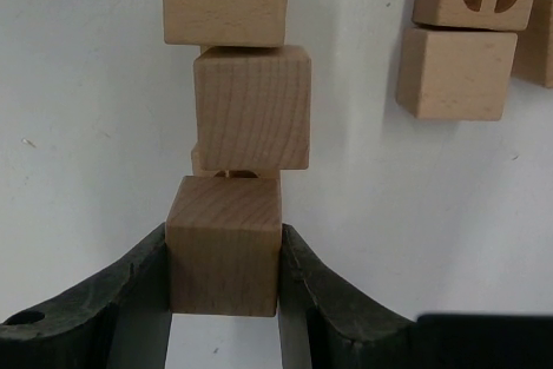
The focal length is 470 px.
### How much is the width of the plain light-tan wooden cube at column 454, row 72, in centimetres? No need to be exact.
4 centimetres

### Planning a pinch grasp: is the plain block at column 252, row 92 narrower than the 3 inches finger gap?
Yes

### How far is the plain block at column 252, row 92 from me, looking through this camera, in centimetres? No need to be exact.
12 centimetres

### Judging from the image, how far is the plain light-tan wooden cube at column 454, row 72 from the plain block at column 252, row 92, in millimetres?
80 millimetres

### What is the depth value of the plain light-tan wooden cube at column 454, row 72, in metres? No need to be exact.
0.15 metres

